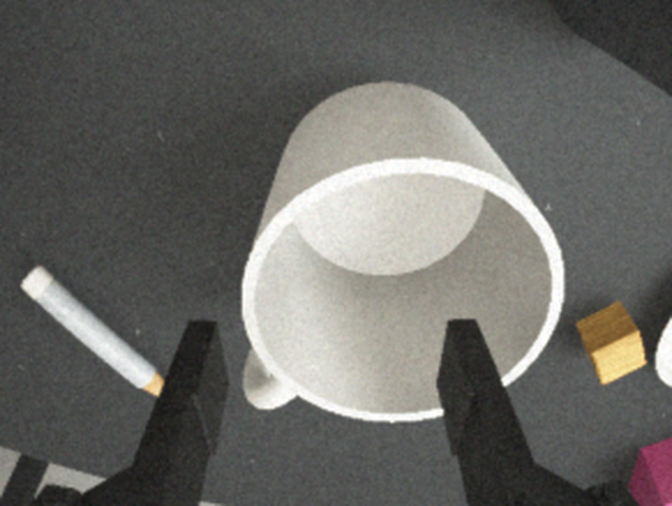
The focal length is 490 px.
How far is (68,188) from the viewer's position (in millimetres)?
185

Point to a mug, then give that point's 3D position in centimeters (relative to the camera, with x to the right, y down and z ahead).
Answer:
[391,257], at (2.2, 0.2, 19.6)

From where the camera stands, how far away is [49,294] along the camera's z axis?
200 millimetres

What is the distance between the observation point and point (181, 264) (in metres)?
0.205

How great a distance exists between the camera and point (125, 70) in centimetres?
16.1

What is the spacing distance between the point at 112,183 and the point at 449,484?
266 millimetres

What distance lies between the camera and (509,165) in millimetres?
178

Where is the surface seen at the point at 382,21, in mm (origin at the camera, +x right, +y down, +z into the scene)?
(16, -78, 153)

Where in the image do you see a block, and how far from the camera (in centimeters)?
(610, 343), 19.5 centimeters

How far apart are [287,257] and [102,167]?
0.087 m

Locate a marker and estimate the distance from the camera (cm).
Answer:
(91,329), 21.1 cm

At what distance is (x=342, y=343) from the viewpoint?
0.160 m

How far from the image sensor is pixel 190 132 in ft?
0.571

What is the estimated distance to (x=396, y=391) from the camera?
0.479ft

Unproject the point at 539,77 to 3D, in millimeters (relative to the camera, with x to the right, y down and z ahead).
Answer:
(73, -64, 160)
